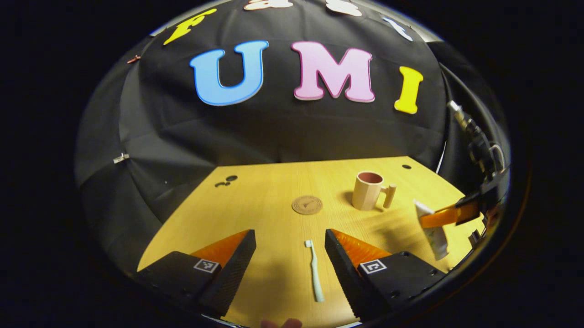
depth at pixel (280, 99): 508 mm.
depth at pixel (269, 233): 316 mm.
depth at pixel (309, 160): 688 mm.
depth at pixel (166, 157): 517 mm.
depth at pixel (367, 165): 643 mm.
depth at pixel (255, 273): 204 mm.
